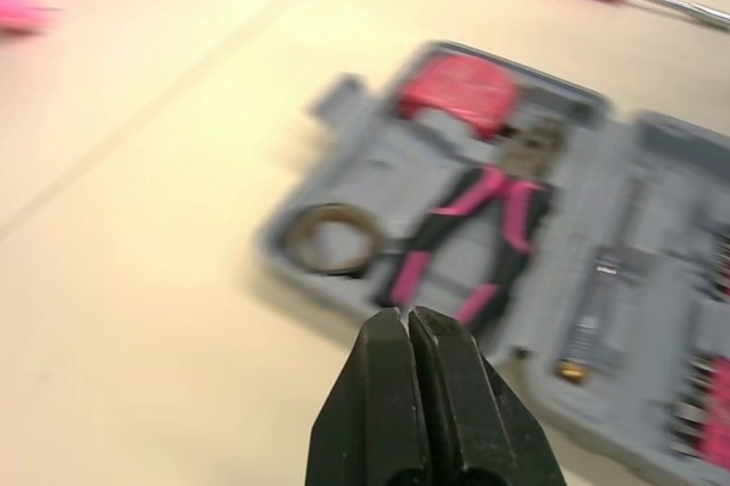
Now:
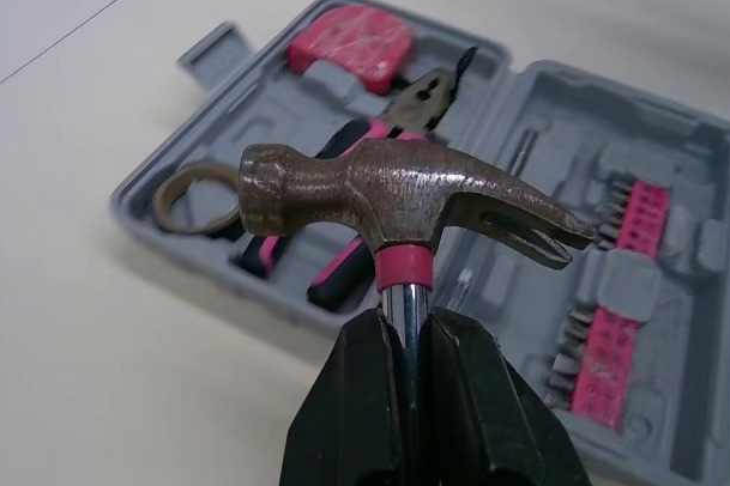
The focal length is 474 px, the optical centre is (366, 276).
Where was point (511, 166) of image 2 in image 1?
[617, 214]
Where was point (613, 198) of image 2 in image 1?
[721, 248]
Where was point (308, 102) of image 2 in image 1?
[421, 147]
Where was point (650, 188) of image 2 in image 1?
out of view
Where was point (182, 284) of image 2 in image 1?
[316, 318]
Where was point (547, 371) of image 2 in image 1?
[671, 418]
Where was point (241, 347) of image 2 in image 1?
hidden
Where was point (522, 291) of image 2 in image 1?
[639, 338]
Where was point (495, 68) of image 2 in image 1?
[599, 119]
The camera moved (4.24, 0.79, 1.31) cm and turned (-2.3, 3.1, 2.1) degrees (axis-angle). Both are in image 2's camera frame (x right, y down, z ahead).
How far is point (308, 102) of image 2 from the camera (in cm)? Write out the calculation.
Same point in image 1: (421, 147)
Lens distortion: small
Without the rotation = (421, 147) rotated by (2.3, -3.1, -2.1) degrees = (391, 125)
Disparity in x = 391 − 308 = 83 px
Pixels from centre = 391 − 366 = 25 px
Depth = (focal length × move right − pixels from centre × move ahead) / disparity = (474 × 4.24 − 25 × 1.31) / 83 = (2009.76 − 32.75) / 83 = 1977.01 / 83 = 23.8 cm
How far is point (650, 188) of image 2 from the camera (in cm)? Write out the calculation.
Same point in image 1: out of view, so can't triangulate
Estimated depth ≈ 21.5 cm
